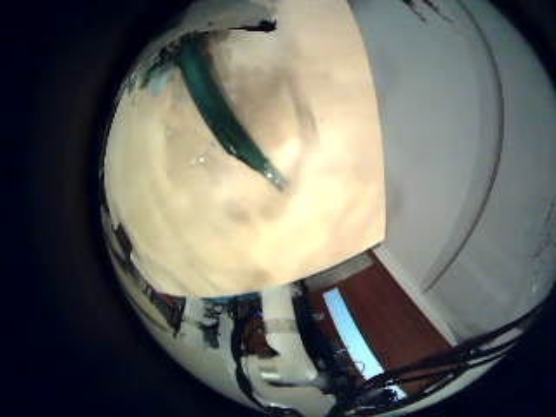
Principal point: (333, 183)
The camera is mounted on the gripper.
Q1. Which is closest to the camera between the spot at pixel x=233, y=141 and the spot at pixel x=273, y=141?
A1. the spot at pixel x=233, y=141

Q2. How far is the spot at pixel x=247, y=193 from where the picture was taken, in m?
A2. 0.175 meters

Q3. how far between the spot at pixel x=278, y=115 and the spot at pixel x=259, y=245
[m]
A3. 0.228 meters

Q4. When you look at this picture and think about how far things are from the camera, which would you say is nearer, the spot at pixel x=278, y=115 or the spot at pixel x=301, y=176?
A4. the spot at pixel x=278, y=115

